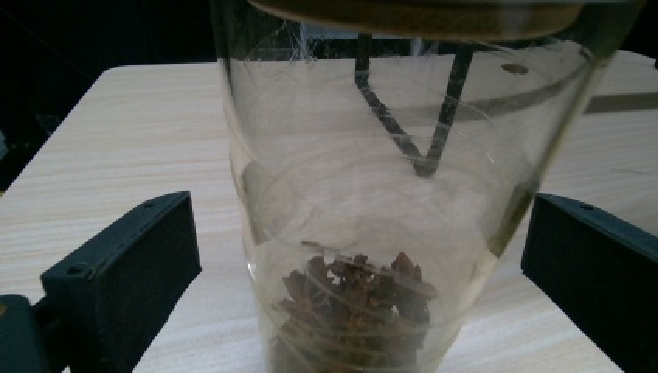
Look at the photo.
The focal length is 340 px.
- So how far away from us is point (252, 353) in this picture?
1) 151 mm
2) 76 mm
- 1
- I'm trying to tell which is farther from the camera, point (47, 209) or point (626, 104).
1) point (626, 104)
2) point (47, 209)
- 1
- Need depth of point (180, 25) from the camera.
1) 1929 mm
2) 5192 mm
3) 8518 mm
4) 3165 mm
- 1
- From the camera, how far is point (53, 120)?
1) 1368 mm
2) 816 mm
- 1
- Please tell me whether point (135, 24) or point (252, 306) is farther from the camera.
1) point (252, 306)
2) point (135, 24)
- 2
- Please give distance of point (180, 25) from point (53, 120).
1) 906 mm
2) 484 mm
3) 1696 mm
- 1
